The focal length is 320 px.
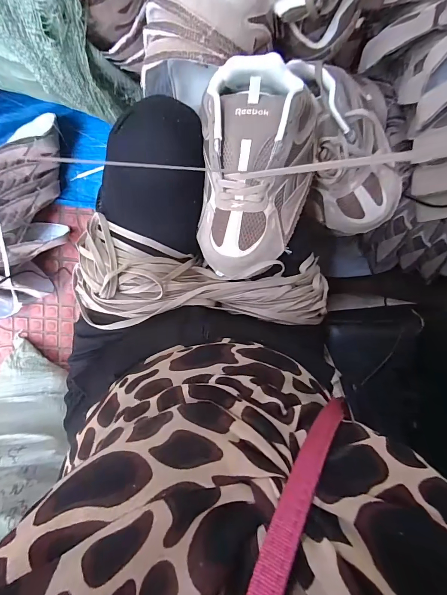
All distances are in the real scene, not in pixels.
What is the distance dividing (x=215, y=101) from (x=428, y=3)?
15.99 inches

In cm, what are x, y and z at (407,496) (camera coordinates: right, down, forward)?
(8.8, 9.5, 17.0)

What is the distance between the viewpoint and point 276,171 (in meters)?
0.336

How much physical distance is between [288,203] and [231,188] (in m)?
0.069

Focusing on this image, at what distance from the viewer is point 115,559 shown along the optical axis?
12.8 cm

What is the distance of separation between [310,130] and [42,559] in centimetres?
39.4

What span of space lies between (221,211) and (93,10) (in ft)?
0.966

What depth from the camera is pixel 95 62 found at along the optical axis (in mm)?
394

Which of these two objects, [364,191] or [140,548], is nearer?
[140,548]

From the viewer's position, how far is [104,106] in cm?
45.7

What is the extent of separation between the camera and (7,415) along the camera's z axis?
0.703 meters

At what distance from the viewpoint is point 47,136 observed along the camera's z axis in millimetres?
657

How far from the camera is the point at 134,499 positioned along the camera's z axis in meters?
0.139

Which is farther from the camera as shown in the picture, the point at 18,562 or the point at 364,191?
the point at 364,191

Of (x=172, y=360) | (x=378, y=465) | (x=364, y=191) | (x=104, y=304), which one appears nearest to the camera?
(x=378, y=465)

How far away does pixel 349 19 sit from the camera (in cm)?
39.0

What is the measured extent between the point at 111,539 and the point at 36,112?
3.010 feet

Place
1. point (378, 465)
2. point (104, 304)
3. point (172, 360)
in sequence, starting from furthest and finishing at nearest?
point (104, 304) → point (172, 360) → point (378, 465)

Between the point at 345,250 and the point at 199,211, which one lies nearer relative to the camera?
the point at 199,211

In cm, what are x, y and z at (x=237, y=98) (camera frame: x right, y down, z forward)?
(1.2, -21.2, 32.7)

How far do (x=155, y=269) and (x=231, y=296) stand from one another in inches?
3.77

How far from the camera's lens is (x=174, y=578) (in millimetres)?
134

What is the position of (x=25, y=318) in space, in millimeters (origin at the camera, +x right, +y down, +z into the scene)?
(-554, 52, 849)
